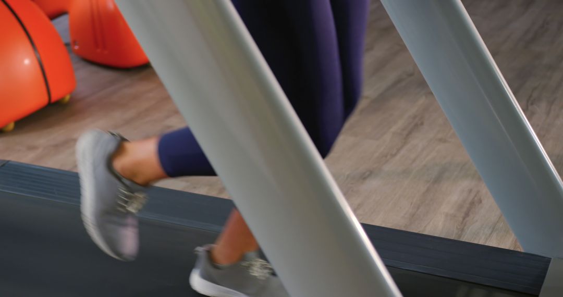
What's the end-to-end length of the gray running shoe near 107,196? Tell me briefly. About 0.25 m.
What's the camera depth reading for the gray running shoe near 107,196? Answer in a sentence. I'd say 1.92 m.
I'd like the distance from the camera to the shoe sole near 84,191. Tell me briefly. 1.92 m.
